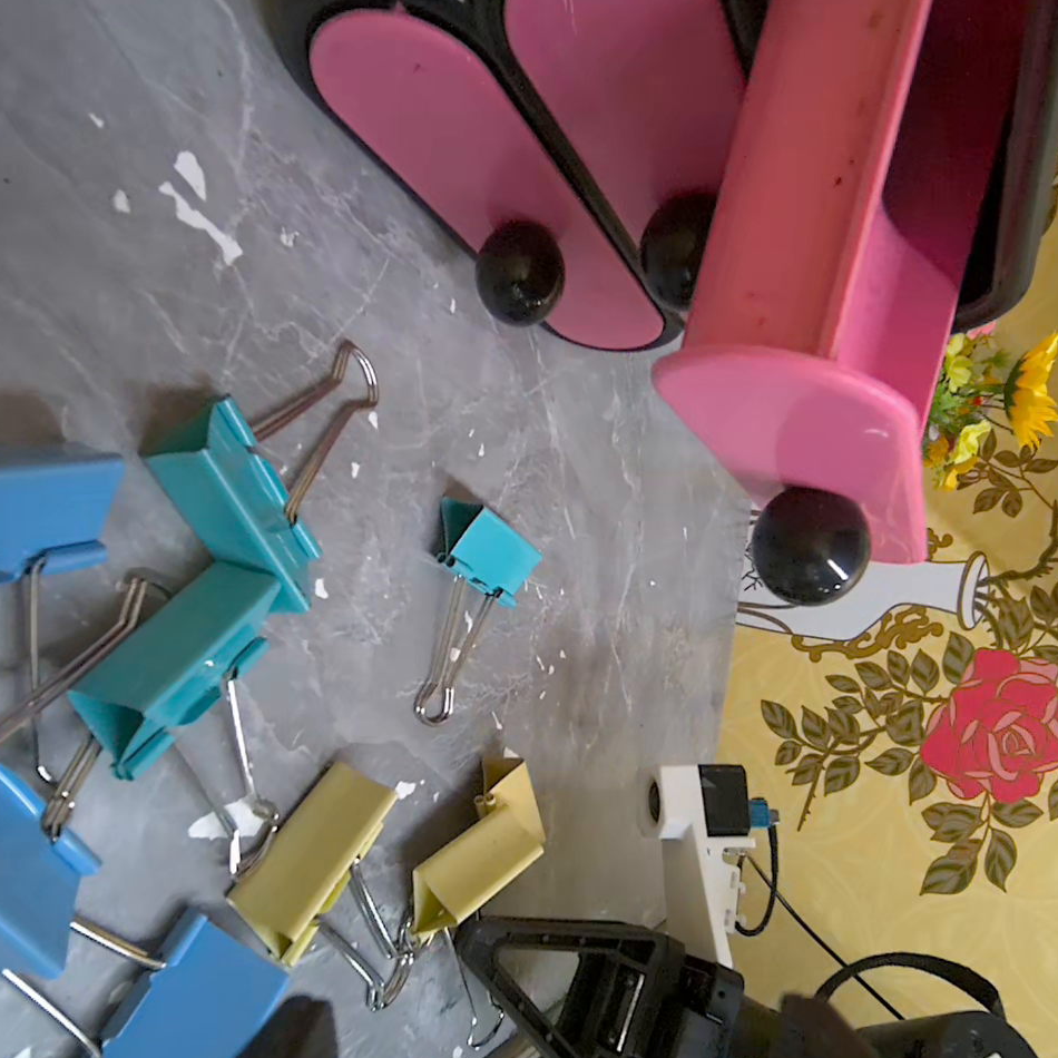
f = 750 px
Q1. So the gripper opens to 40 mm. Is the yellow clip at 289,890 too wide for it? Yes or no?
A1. no

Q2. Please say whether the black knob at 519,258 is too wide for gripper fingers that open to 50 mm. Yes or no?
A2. no

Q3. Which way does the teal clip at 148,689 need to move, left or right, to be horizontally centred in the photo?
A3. right

